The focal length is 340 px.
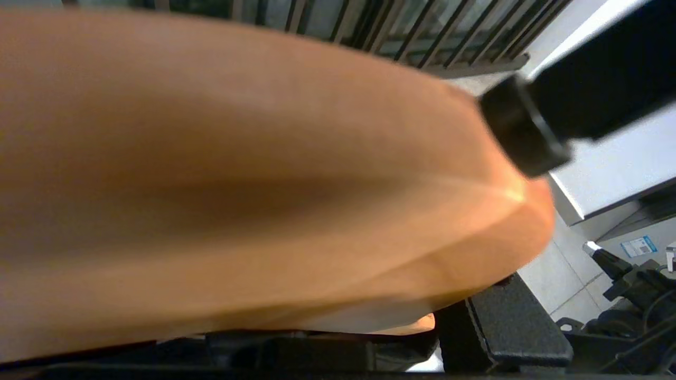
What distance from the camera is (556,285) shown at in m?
1.38

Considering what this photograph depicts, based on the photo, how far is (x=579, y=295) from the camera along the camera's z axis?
4.600ft

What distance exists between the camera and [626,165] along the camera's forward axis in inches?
50.51

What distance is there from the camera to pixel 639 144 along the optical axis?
4.033 ft

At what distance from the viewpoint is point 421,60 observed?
3.571ft

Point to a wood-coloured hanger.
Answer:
(264, 185)

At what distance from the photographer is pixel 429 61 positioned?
1103 mm

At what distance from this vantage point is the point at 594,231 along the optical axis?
157.4 cm

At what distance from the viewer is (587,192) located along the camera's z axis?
4.709ft
